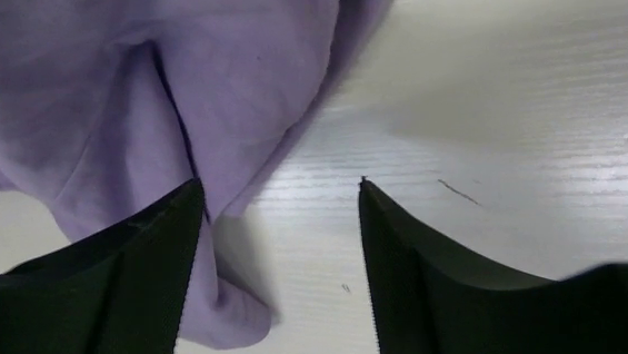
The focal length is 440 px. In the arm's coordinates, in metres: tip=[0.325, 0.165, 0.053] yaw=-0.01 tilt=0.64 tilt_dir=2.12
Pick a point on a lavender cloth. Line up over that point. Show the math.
Lavender cloth: at (120, 15)
Where the gripper would land: (315, 153)
Offset right in the picture ≈ -0.051 m
Offset up in the picture ≈ 0.057 m
Picture right, in the arm's axes = (cos(yaw), sin(yaw)) = (cos(-0.01), sin(-0.01)) = (1.000, -0.010)
Picture up, in the arm's axes = (-sin(yaw), cos(yaw)) = (0.010, 1.000)
Move = offset right × picture right + offset up × picture up = -0.051 × (1.000, -0.010) + 0.057 × (0.010, 1.000) = (-0.050, 0.058) m
Goal = tip + move = (0.325, 0.165) + (-0.050, 0.058) = (0.275, 0.223) m
Distance to move = √((-0.050)² + 0.058²) = 0.077 m
Lined up before moving (within 0.02 m)? 0.077 ≥ 0.02, so no
